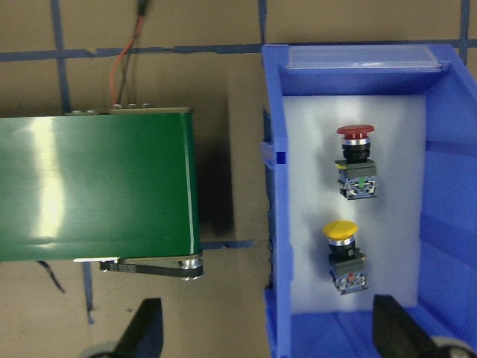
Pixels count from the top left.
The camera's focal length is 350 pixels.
How far forward along the approach axis does the white foam located at [386, 219] sit relative to the gripper's fingertips in inches? Format: JSON
=> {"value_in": 9.8}
How far forward along the approach axis does the yellow button located at [338, 230] sit relative to the gripper's fingertips in inches? Format: JSON
=> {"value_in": 8.7}
